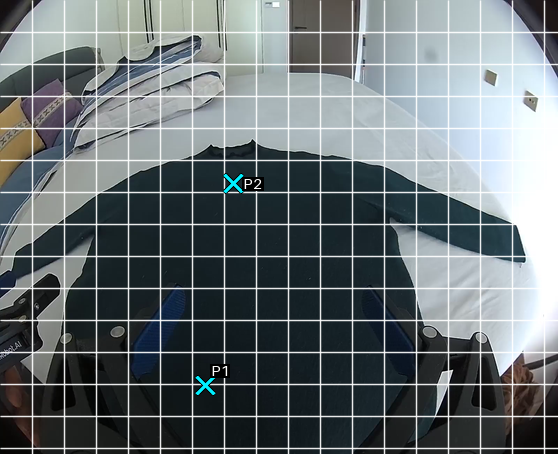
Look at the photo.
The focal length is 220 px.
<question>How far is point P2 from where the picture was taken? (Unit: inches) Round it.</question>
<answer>approx. 15 in</answer>
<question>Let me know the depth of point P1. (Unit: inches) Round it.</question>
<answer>approx. 7 in</answer>
